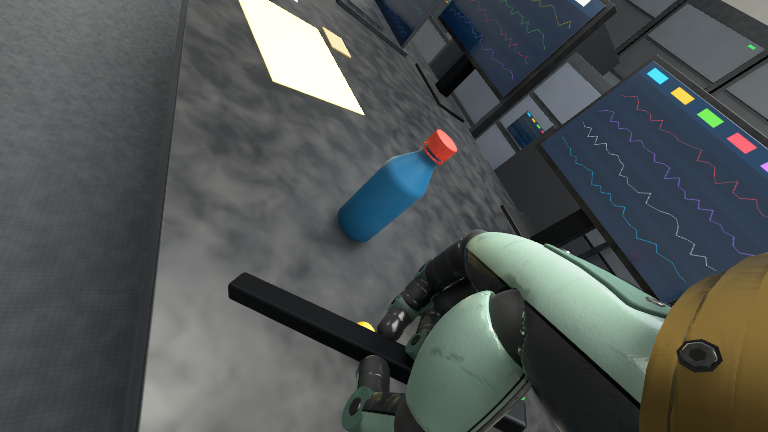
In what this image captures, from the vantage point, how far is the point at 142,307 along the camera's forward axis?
23.0cm

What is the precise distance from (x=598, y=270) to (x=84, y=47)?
1.71 m

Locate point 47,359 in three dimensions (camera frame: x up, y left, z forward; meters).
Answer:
(-0.308, 0.722, 0.658)

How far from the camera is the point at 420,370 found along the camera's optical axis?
0.260 feet

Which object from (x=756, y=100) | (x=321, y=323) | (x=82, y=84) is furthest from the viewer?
(x=756, y=100)

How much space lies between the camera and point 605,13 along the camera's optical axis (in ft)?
2.60

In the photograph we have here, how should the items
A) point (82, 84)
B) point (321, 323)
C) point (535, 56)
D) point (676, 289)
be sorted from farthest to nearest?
point (82, 84)
point (535, 56)
point (676, 289)
point (321, 323)

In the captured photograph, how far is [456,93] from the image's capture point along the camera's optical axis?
2.29m

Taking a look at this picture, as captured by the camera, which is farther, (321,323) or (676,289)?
(676,289)

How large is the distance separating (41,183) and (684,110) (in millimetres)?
1586

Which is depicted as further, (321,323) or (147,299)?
(147,299)

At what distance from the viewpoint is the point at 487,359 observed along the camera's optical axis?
0.226 feet

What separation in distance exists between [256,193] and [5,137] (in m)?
1.04

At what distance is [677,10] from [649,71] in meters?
2.31

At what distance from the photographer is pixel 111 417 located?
0.67 metres

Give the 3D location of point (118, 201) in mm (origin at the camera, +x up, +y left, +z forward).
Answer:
(44, 801, 924)

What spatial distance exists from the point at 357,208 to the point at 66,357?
0.81 meters

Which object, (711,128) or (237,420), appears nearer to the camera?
(237,420)

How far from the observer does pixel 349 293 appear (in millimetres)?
327

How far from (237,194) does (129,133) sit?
43.32 inches

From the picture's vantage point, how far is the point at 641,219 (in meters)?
0.68

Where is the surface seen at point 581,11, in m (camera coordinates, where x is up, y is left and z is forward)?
(0.553, -0.534, 0.828)

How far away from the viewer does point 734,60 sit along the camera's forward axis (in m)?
1.89
